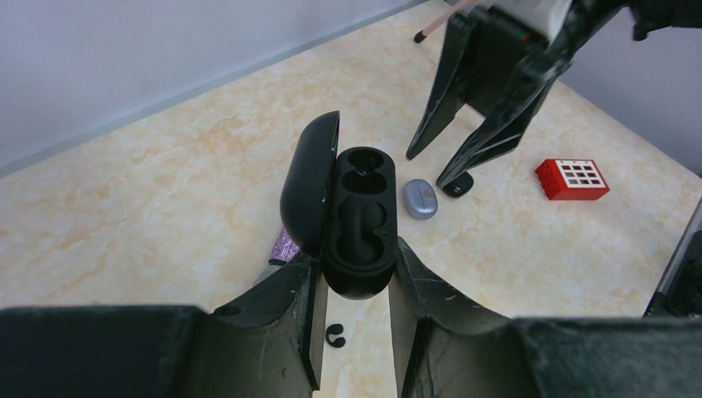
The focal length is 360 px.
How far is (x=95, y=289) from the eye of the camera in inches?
15.82

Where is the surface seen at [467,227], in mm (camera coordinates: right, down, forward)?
(166, 43, 536)

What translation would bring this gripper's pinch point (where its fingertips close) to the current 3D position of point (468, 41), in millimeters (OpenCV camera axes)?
(83, -135, 113)

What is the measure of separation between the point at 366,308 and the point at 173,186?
30.7 cm

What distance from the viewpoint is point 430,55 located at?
753 mm

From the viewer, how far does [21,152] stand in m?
0.474

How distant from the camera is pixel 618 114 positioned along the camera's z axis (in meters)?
0.788

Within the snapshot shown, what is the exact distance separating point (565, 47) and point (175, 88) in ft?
1.823

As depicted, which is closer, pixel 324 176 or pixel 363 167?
pixel 324 176

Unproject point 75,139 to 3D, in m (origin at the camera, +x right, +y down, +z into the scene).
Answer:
(-0.403, -0.085, 0.506)

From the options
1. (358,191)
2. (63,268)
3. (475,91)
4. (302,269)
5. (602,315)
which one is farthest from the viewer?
(602,315)

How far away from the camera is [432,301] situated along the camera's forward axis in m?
0.081

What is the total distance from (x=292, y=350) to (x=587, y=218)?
25.76 inches

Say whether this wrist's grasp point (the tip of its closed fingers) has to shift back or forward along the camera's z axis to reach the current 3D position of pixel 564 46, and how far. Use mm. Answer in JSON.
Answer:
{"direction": "forward", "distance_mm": 95}

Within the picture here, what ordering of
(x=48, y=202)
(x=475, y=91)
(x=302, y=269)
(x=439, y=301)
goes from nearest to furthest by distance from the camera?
(x=439, y=301) → (x=302, y=269) → (x=475, y=91) → (x=48, y=202)

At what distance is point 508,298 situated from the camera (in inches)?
19.16

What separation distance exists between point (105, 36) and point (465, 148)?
1.569 ft

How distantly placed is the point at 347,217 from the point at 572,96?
83.6 centimetres

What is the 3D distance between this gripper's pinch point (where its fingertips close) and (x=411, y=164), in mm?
449

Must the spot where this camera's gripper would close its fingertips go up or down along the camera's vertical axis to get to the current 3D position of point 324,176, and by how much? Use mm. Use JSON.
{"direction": "up", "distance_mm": 26}

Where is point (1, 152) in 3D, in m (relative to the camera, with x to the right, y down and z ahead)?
(-0.461, -0.061, 0.459)

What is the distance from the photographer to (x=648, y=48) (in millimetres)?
693

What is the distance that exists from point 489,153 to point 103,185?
48.0cm

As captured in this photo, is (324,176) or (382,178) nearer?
(324,176)

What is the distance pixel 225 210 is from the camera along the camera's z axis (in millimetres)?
483

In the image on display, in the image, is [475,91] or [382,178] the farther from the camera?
[475,91]

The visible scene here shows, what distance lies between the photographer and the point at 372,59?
2.332 ft
